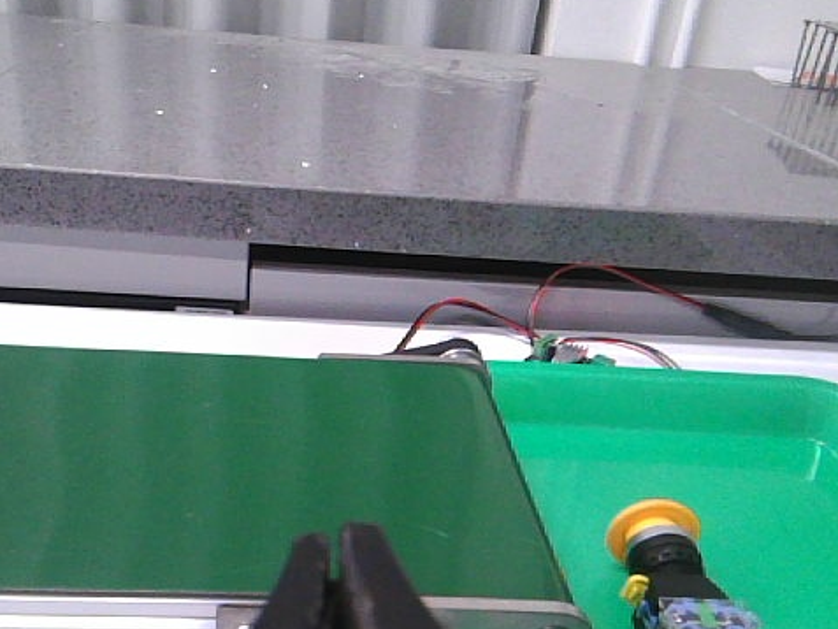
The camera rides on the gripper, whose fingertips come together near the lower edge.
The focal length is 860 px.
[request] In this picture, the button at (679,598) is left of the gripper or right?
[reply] Right
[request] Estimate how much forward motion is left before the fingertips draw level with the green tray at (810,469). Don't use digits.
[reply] Twelve inches
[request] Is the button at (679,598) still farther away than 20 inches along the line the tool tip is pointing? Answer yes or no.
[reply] No
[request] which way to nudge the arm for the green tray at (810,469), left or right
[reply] Right
